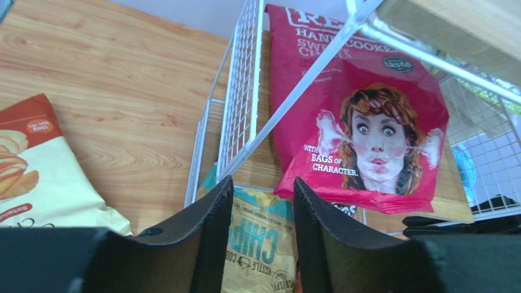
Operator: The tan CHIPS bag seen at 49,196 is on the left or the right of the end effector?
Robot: left
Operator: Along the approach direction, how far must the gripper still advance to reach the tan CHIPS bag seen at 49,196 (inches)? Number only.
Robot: 2.7
